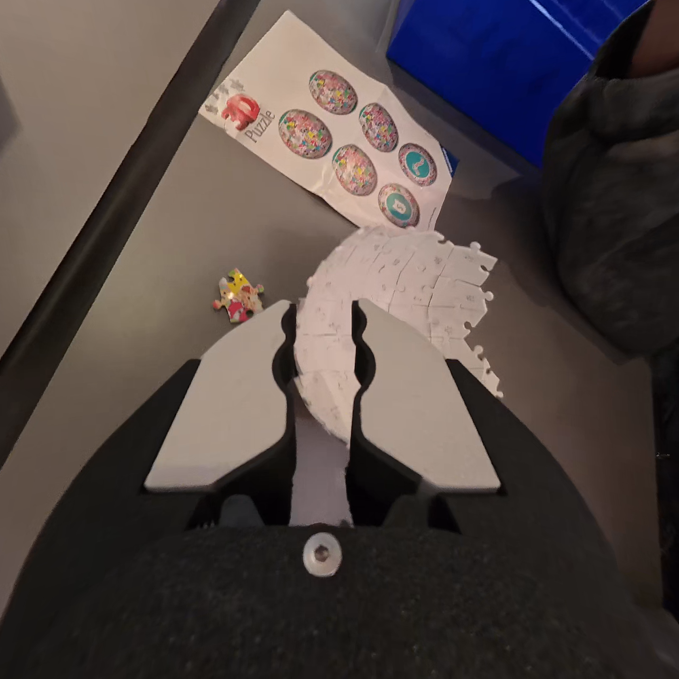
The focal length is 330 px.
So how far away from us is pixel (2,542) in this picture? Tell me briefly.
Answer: Approximately 0.149m.
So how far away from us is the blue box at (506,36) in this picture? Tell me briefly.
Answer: Approximately 0.279m.
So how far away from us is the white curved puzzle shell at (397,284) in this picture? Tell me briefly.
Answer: Approximately 0.206m.
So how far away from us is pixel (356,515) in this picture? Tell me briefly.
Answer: Approximately 0.227m.
